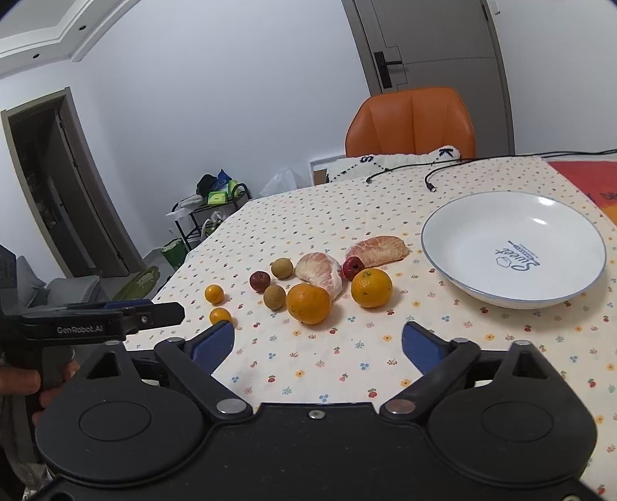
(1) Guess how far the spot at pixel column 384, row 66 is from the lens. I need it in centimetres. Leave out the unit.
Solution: 141.8
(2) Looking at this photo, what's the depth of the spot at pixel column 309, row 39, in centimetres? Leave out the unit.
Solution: 141.0
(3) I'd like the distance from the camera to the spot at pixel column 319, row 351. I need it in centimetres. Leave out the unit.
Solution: 25.0
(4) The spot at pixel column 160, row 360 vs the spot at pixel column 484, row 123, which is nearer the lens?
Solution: spot at pixel column 160, row 360
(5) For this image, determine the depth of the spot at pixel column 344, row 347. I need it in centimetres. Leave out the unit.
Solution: 24.5
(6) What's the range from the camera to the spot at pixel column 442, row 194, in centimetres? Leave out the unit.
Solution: 44.4
